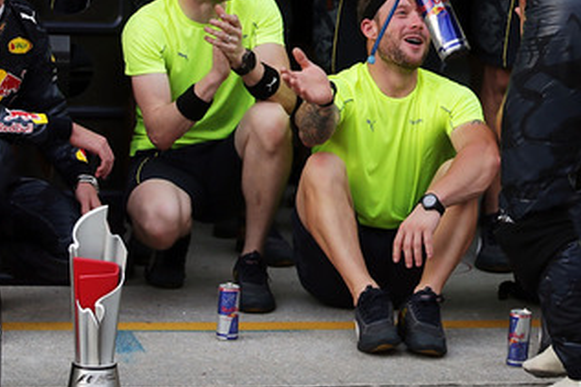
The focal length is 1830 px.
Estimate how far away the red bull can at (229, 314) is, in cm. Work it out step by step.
Edges: (230, 282), (227, 340)
True span: about 20.0 cm
Span in the image = sqrt((230 - 227)^2 + (340 - 282)^2) = 58 px
Depth = focal length * true span / span in the image = 1830 * 20.0 / 58 = 631.0 cm
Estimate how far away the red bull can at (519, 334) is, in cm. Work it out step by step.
Edges: (521, 307), (517, 367)
True span: about 20.5 cm
Span in the image = sqrt((521 - 517)^2 + (367 - 307)^2) = 60 px
Depth = focal length * true span / span in the image = 1830 * 20.5 / 60 = 625.2 cm
